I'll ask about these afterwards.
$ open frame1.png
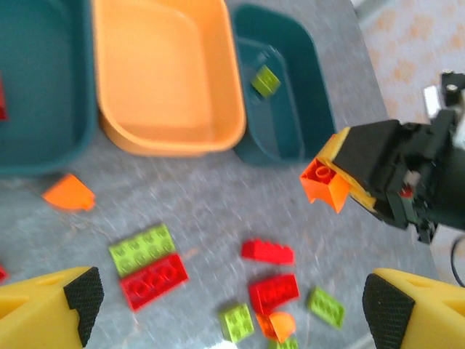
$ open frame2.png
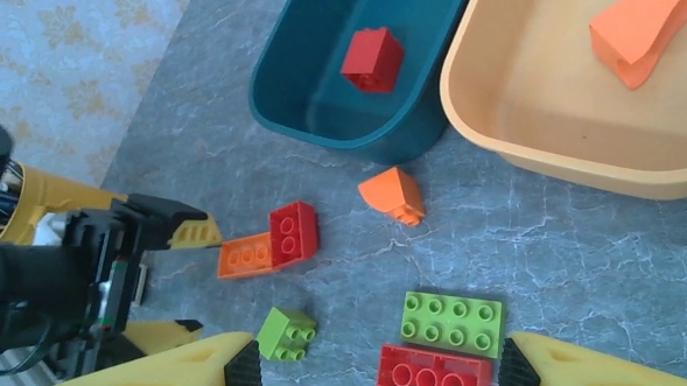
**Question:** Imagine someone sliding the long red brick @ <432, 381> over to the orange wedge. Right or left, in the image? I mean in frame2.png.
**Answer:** Right.

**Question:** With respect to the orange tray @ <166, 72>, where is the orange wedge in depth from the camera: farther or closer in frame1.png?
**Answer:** Closer.

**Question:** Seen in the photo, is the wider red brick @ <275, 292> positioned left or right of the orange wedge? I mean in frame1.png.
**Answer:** Right.

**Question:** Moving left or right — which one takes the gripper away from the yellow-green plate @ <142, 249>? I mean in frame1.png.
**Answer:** Right.

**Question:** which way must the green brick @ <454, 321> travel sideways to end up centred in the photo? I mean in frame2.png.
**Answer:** Left.

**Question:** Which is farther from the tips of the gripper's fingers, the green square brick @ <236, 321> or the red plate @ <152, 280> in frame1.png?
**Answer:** The green square brick.

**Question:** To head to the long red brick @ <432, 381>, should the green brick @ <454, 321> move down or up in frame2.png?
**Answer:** Down.

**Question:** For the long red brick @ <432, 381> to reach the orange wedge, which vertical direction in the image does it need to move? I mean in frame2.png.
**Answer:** Up.

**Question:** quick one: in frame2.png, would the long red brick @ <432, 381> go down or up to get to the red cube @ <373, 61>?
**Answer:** Up.

